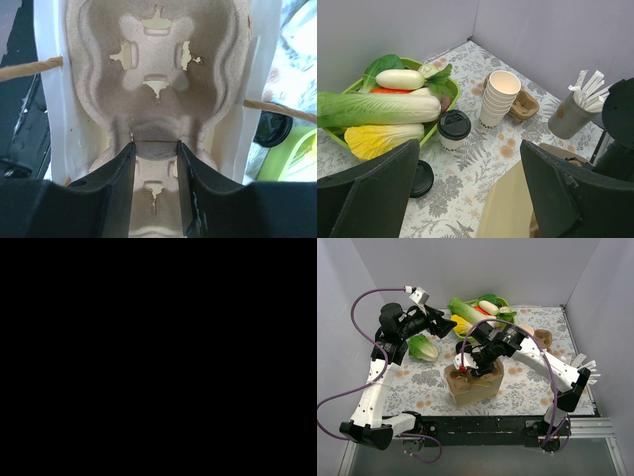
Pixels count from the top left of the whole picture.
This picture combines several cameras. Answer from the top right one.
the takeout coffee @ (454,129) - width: 3.4 inches.
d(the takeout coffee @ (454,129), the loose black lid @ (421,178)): 5.9 inches.
